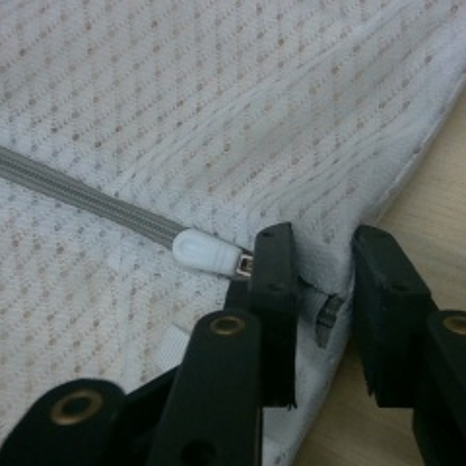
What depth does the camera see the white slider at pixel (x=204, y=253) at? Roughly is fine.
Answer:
0.11 m
